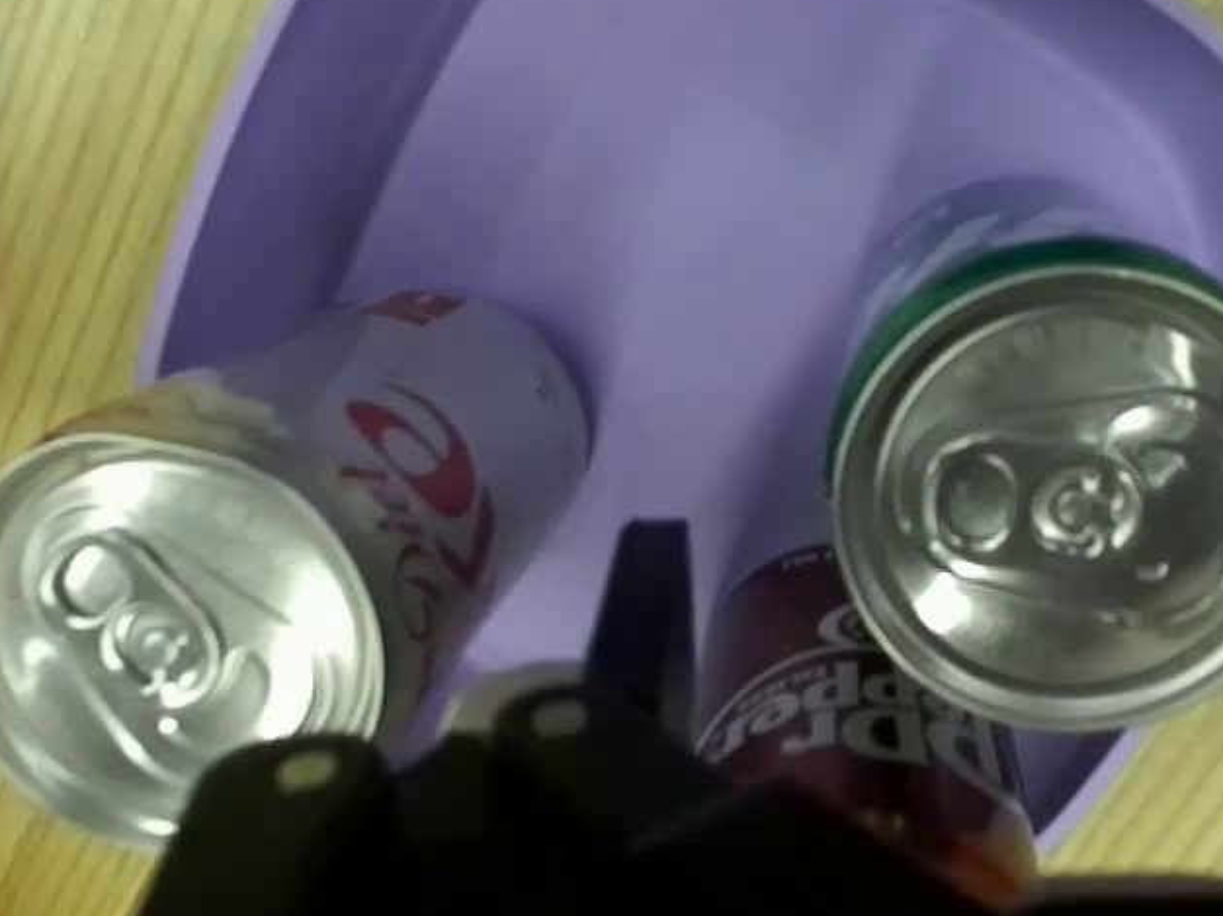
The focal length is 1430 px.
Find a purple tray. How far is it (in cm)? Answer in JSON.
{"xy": [669, 26], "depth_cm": 25.6}
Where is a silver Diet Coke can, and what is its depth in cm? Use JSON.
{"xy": [225, 567], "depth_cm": 16.2}
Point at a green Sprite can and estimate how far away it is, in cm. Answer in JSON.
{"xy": [1069, 430], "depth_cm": 15.9}
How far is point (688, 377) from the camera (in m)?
0.270
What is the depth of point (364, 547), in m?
0.163
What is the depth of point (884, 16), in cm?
25.4
